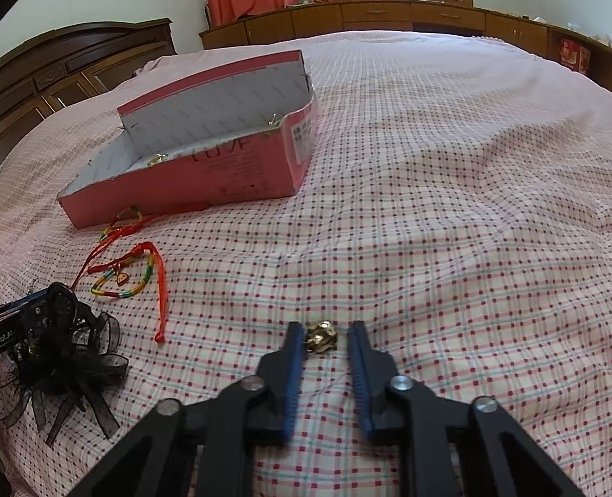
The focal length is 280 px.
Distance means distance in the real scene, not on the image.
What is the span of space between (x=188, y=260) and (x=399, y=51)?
737 mm

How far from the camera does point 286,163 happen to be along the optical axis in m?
0.185

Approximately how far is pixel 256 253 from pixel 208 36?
2.556 metres

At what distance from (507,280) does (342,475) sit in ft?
0.366

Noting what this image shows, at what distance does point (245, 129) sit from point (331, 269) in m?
0.260

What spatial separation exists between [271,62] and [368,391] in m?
0.318

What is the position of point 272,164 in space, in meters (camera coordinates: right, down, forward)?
(-0.023, -0.057, 0.186)

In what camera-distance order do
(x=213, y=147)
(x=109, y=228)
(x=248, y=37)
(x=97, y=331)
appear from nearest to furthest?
(x=97, y=331)
(x=213, y=147)
(x=109, y=228)
(x=248, y=37)

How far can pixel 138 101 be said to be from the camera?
30.0 centimetres

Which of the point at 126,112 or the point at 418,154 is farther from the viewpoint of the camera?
the point at 126,112

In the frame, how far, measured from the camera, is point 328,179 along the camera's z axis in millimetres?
203

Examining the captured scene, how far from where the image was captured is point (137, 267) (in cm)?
17.3

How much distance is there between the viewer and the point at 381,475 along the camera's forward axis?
67mm

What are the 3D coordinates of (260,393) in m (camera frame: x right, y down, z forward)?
(-0.014, 0.041, 0.072)

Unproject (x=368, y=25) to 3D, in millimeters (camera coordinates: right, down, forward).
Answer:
(441, -1708, 1611)

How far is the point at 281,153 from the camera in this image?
17.9 cm

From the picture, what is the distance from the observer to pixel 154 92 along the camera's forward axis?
0.291 metres

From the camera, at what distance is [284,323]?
0.126 metres

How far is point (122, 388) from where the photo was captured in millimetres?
108

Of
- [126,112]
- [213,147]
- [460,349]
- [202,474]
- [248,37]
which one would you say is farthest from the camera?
[248,37]

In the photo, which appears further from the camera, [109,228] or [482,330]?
[109,228]

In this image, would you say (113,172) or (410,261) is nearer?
(410,261)

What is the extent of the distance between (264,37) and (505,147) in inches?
91.40
